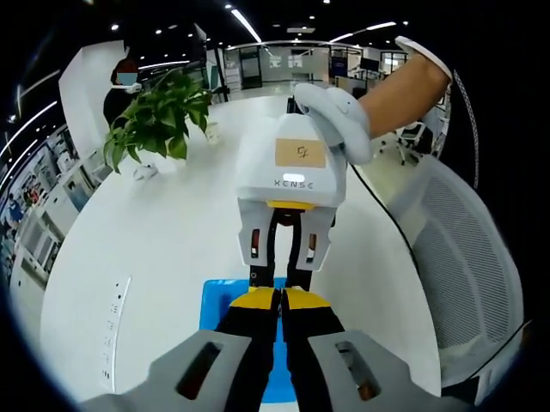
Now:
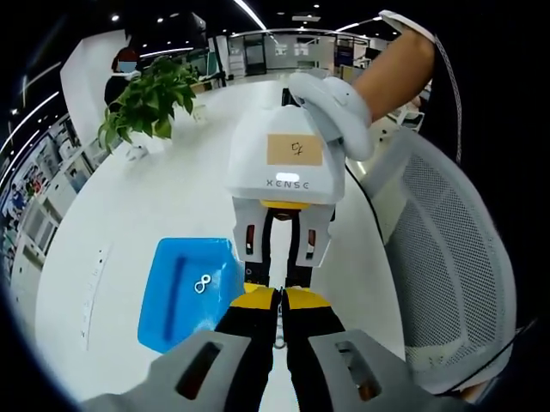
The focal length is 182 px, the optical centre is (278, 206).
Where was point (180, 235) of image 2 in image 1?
[217, 270]
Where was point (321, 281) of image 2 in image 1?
[369, 304]
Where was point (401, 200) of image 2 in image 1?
[424, 222]
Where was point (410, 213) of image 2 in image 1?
[433, 233]
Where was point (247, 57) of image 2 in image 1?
[242, 70]
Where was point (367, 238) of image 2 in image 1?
[400, 260]
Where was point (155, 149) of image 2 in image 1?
[167, 169]
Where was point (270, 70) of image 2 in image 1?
[265, 83]
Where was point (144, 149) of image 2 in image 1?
[154, 169]
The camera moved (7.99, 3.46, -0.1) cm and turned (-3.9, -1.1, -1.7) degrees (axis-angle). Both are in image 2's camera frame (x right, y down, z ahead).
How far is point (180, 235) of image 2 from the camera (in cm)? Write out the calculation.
In image 1: (217, 270)
Lens distortion: too large to triangulate
Depth by eye: about 30.1 cm
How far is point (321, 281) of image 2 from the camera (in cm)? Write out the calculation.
In image 1: (369, 304)
Lens distortion: too large to triangulate
Depth by eye: about 23.4 cm
